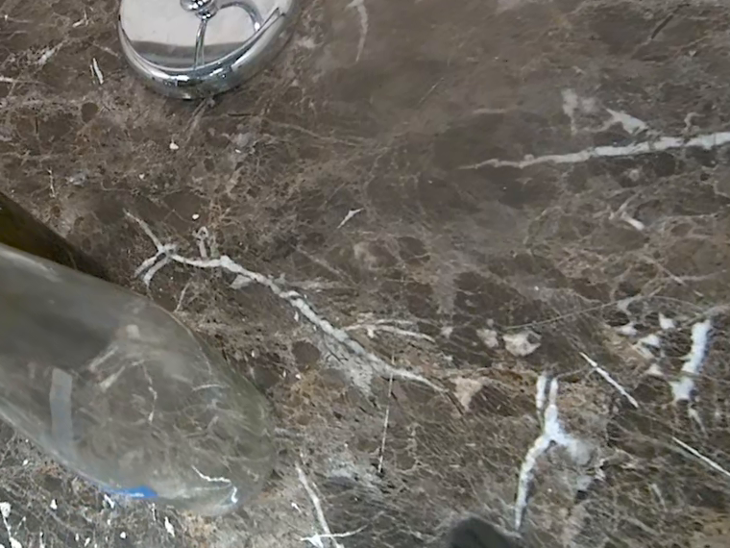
Could you estimate how far the spot at pixel (548, 403) is from the camera? No need to be exact. 0.38m
What's the depth of the spot at pixel (231, 251) in this frame? No need to be exact. 0.42m
What is the direct line distance between the spot at pixel (571, 217) and the spot at pixel (684, 87)? No need to be exact. 0.09m
what is distance of the spot at pixel (684, 87) to the camera
No need to be exact. 0.42m
What distance separates the spot at pixel (571, 217) from the camera? No need to be exact. 0.40m
